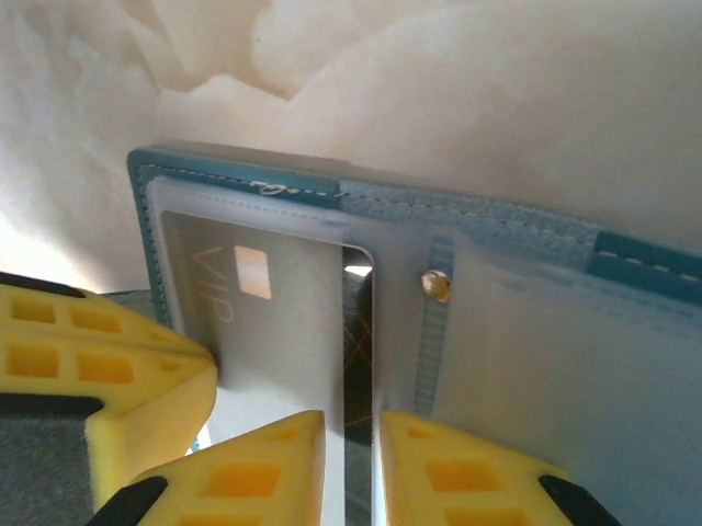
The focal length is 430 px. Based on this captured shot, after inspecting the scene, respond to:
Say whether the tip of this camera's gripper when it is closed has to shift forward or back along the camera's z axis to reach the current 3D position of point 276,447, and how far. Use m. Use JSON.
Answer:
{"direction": "back", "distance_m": 0.020}

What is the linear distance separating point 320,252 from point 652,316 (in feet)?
0.18

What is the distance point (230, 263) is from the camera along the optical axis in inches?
3.73

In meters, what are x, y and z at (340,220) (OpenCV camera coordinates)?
(-0.002, -0.009, 0.078)

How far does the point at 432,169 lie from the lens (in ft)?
0.23

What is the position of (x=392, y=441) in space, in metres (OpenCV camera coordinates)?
(0.007, 0.030, 0.075)

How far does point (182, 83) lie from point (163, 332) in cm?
5.8

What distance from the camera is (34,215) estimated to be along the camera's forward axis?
0.14 m

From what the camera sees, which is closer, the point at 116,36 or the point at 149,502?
the point at 149,502

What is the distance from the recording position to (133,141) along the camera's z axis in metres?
0.10

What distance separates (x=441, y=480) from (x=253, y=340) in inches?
2.02

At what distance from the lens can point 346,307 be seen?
0.279 feet

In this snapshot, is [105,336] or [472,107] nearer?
[472,107]

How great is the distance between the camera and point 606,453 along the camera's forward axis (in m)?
0.07

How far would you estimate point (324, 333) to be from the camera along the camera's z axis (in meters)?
0.09

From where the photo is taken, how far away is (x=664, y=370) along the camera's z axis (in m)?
0.06

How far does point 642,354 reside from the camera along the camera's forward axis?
6.4 cm

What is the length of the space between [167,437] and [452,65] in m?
0.09

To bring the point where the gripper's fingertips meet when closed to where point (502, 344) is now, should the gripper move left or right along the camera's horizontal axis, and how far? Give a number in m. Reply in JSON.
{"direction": "right", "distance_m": 0.025}

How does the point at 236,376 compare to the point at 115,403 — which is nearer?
the point at 115,403

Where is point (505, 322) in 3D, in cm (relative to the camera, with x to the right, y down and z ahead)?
(2.6, 0.9, 7.2)

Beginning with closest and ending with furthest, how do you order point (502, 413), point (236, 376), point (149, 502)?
point (149, 502)
point (502, 413)
point (236, 376)

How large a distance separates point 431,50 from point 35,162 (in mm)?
126

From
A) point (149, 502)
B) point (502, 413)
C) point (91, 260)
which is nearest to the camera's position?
point (149, 502)

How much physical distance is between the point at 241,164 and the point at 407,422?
0.06 m

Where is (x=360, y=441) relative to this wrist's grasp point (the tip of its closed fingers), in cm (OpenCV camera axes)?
(0.1, 0.4, 0.3)

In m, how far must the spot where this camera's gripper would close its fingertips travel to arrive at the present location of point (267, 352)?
0.03
